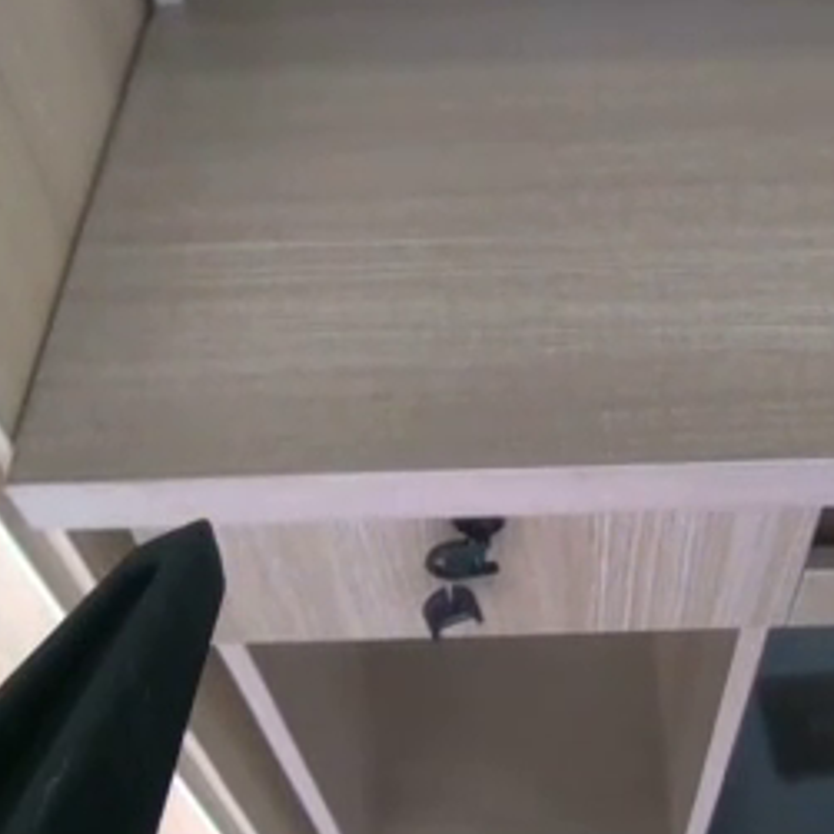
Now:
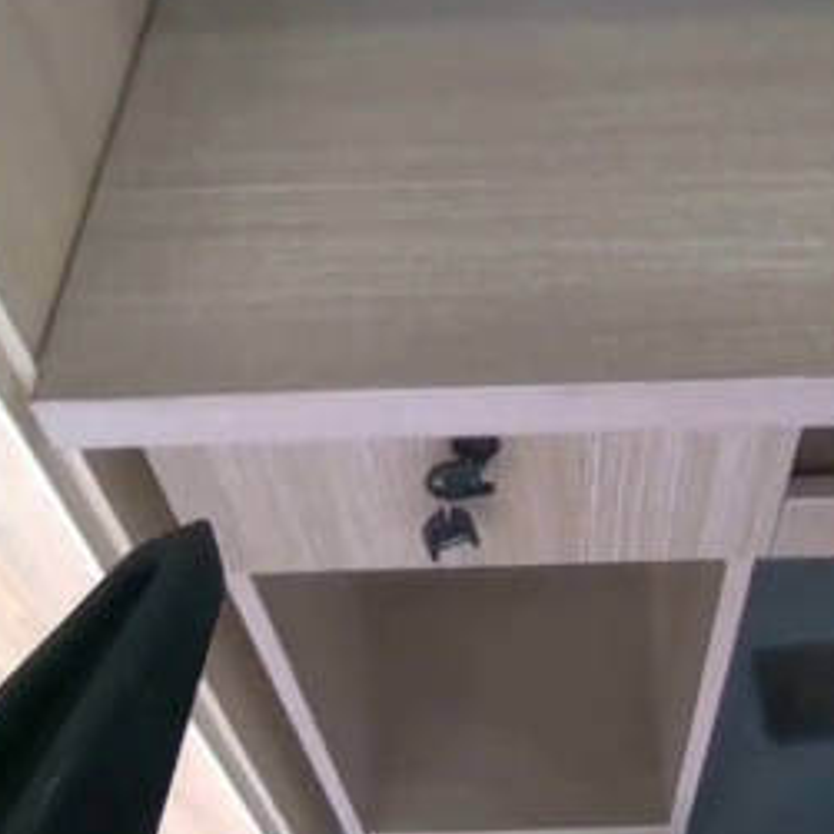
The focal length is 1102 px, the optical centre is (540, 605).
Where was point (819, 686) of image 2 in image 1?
[828, 716]
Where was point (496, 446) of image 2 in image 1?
[501, 525]
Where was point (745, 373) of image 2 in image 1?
[766, 454]
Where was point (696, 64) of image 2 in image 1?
[709, 108]
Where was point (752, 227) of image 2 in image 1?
[771, 289]
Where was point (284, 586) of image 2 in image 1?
[279, 655]
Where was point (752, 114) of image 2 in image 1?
[769, 163]
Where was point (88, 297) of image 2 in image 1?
[67, 367]
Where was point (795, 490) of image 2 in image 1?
[814, 561]
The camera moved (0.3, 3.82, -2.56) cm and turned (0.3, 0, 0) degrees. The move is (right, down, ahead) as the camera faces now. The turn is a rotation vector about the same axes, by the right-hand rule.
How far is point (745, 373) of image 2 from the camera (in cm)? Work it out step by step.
Match in image 1: (766, 454)
Lens distortion: small
With the camera's turn undone = (766, 454) rotated by (-0.3, 0, 0) degrees = (766, 460)
Disparity in y = 460 − 373 = 87 px
Pixels from centre = 460 − 605 = -145 px
Depth = (focal length × move down − pixels from centre × move ahead) ÷ disparity = (1102 × 3.82 − (-145) × (-2.56)) ÷ 87 = (4209.64 − 371.2) ÷ 87 = 3838.44 ÷ 87 = 44.1 cm
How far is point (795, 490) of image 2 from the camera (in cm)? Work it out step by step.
Match in image 1: (814, 561)
Lens distortion: small
With the camera's turn undone = (814, 561) rotated by (-0.3, 0, 0) degrees = (814, 567)
Disparity in y = 567 − 490 = 77 px
Pixels from centre = 567 − 605 = -38 px
Depth = (focal length × move down − pixels from centre × move ahead) ÷ disparity = (1102 × 3.82 − (-38) × (-2.56)) ÷ 77 = (4209.64 − 97.28) ÷ 77 = 4112.36 ÷ 77 = 53.4 cm
